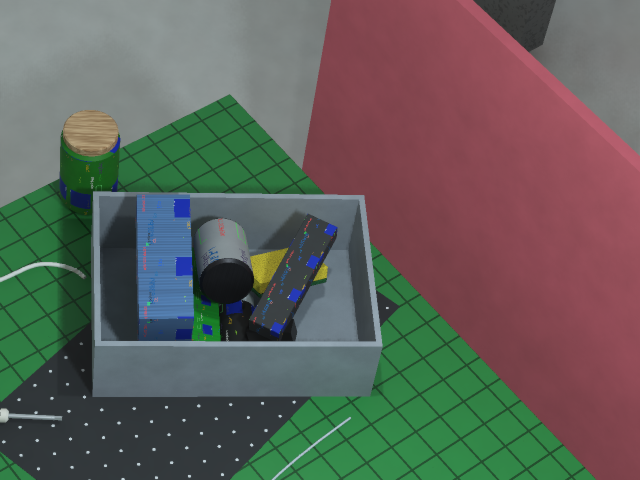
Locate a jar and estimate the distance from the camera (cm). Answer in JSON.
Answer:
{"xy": [88, 159], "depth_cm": 267.8}

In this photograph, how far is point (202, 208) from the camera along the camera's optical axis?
268.8cm

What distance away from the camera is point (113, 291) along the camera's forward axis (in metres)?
2.695

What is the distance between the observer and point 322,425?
2.603 metres

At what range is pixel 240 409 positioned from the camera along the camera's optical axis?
8.539 feet

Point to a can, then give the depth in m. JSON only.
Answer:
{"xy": [223, 261], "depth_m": 2.555}

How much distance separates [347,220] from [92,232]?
36.3 centimetres

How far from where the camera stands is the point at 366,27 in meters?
2.935

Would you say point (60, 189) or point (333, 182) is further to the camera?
point (333, 182)

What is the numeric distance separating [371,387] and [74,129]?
21.66 inches

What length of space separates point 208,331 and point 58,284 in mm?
241

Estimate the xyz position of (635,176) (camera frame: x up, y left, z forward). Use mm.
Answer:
(85, -422, 2565)

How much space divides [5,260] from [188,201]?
29.8cm

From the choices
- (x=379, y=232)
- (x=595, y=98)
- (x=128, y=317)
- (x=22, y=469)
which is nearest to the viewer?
(x=22, y=469)

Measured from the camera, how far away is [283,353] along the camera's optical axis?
8.338 feet

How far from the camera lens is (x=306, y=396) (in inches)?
103.48

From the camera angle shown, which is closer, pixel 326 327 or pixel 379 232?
pixel 326 327

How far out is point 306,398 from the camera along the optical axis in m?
2.626

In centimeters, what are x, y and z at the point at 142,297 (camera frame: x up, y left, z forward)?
(-7.6, 23.3, 251.9)
